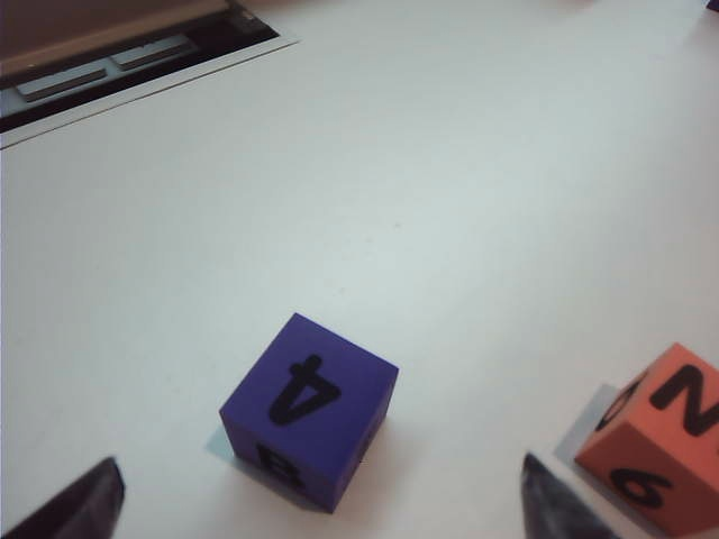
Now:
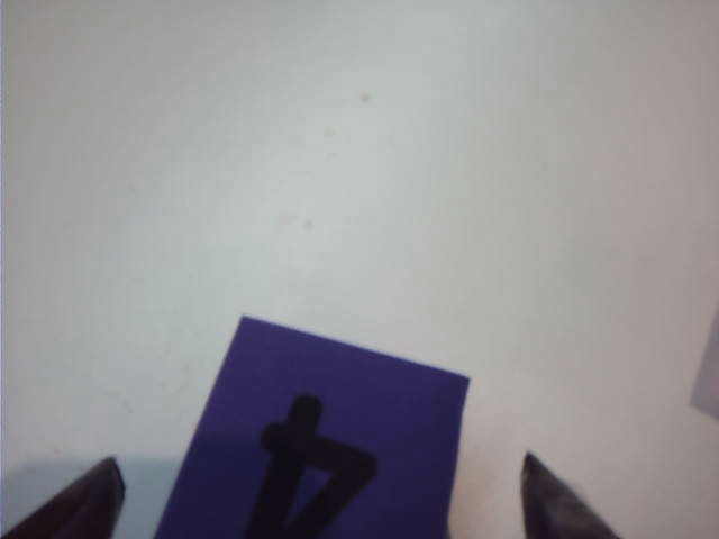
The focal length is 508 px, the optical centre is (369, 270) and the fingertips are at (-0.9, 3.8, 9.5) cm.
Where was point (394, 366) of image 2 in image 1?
[362, 353]
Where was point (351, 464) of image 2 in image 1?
[328, 390]
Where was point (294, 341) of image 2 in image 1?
[316, 330]
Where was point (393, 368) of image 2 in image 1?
[361, 354]
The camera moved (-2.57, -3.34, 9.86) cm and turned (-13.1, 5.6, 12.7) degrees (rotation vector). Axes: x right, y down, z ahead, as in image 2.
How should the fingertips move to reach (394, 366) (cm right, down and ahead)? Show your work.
Same point in image 1: (362, 353)
Lens distortion: small
With the camera's turn undone = (362, 353) rotated by (13.1, -5.6, -12.7) degrees = (318, 242)
Parallax in y = 242 − 366 = -124 px
Pixels from centre = 242 − 270 = -28 px
Depth = (focal length × move down − pixels from centre × move ahead) ÷ parallax = (508 × (-3.34) − (-28) × 9.86) ÷ (-124) = (-1696.72 − (-276.08)) ÷ (-124) = -1420.64 ÷ (-124) = 11.5 cm
Right of the camera = (x − centre x) × depth ÷ focal length = (394 − 369) × 11.5 ÷ 508 = 0.6 cm
Down from the camera = (y − centre y) × depth ÷ focal length = (366 − 270) × 11.5 ÷ 508 = 2.2 cm
Offset = (right, down, depth) − fingertips = (0.6, 2.2, 11.5) − (-0.9, 3.8, 9.5) = (1.5, -1.6, 2.0) cm
Between the fingers? no
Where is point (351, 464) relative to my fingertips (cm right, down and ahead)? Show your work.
Same point in image 1: (328, 390)
Lens distortion: small
With the camera's turn undone = (328, 390) rotated by (13.1, -5.6, -12.7) degrees = (294, 285)
Parallax in y = 285 − 464 = -179 px
Pixels from centre = 285 − 270 = 15 px
Depth = (focal length × move down − pixels from centre × move ahead) ÷ parallax = (508 × (-3.34) − 15 × 9.86) ÷ (-179) = (-1696.72 − 147.9) ÷ (-179) = -1844.62 ÷ (-179) = 10.3 cm
Right of the camera = (x − centre x) × depth ÷ focal length = (351 − 369) × 10.3 ÷ 508 = -0.4 cm
Down from the camera = (y − centre y) × depth ÷ focal length = (464 − 270) × 10.3 ÷ 508 = 3.9 cm
Offset = (right, down, depth) − fingertips = (-0.4, 3.9, 10.3) − (-0.9, 3.8, 9.5) = (0.5, 0.1, 0.8) cm
Between the fingers? maybe
